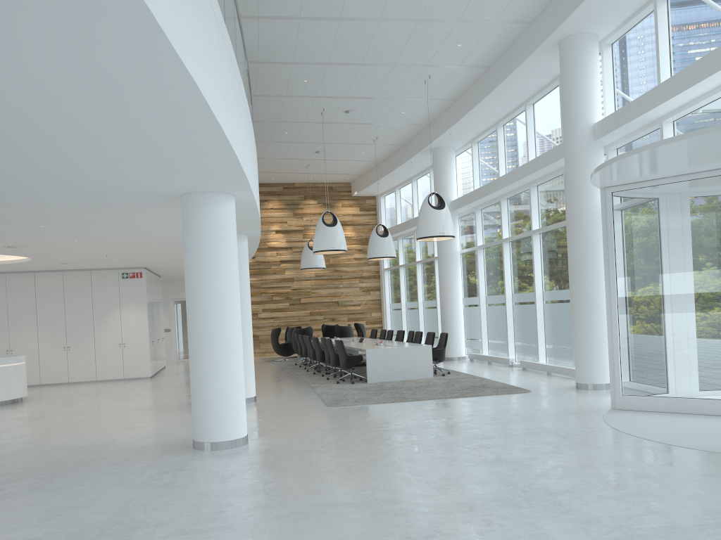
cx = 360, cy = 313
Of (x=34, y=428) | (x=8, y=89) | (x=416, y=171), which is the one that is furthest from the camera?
(x=416, y=171)

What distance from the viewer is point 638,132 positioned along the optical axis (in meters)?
10.1

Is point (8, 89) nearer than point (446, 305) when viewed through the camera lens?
Yes

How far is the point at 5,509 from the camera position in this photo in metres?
5.48

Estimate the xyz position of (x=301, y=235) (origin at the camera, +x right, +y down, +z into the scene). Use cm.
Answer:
(-230, -303, 2441)

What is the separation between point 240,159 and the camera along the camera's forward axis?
6.20 metres

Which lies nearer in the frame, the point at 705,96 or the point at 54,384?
the point at 705,96

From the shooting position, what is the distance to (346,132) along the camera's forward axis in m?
17.9

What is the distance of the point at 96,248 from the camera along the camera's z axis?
12.5m

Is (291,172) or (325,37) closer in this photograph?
(325,37)

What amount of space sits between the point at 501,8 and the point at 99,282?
12212 mm

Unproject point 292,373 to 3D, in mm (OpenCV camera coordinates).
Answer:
(-1804, 1608, 16575)

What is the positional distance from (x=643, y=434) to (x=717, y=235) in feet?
9.28

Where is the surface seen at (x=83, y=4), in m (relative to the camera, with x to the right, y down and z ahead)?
(-1.31, -1.46, 2.96)

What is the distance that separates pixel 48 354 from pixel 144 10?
15730mm

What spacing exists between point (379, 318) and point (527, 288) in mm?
10703

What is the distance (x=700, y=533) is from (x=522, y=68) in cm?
1027

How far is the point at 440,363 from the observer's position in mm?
17195

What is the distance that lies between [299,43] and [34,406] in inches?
347

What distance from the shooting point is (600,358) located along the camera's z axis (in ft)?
35.2

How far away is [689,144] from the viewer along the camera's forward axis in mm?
6472

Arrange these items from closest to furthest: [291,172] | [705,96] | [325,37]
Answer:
[705,96] < [325,37] < [291,172]

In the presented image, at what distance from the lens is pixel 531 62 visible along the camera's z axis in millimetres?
11947
